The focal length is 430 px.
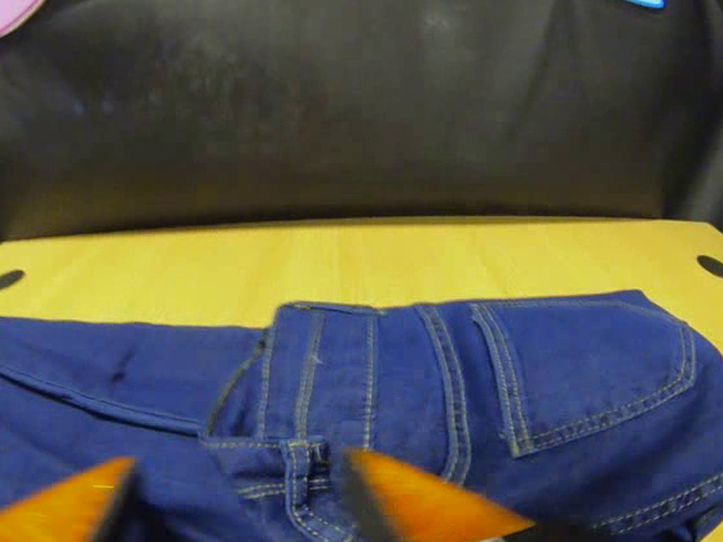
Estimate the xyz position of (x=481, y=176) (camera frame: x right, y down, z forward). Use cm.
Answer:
(15.3, -12.8, 48.1)

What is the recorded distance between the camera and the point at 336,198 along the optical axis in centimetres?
49.9

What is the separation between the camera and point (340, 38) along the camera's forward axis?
38.1 cm

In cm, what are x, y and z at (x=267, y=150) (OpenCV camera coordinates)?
(-10.3, -16.0, 45.5)

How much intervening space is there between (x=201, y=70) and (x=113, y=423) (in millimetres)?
412

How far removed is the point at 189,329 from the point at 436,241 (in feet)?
0.954

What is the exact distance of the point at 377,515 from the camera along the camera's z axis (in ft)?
0.332

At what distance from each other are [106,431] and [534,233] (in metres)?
0.497

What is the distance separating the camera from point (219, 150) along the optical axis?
0.449 metres

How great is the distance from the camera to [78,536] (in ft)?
0.212

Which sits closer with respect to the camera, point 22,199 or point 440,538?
point 440,538

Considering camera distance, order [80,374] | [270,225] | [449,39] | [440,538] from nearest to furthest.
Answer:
[440,538] → [80,374] → [449,39] → [270,225]

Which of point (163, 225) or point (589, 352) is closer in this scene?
point (589, 352)

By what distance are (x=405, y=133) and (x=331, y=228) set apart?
6.09 inches

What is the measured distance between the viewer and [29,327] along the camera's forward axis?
0.249 meters

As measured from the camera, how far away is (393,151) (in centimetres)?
46.3

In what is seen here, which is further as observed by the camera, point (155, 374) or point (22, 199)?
point (22, 199)

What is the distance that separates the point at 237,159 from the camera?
0.459m

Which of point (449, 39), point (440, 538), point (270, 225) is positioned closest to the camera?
point (440, 538)

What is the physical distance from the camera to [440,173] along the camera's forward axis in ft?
1.573

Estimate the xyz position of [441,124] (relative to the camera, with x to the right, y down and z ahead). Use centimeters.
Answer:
(10.1, -18.6, 44.3)

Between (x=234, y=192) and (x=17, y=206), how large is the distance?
358 mm

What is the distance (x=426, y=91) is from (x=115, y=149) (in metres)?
0.385
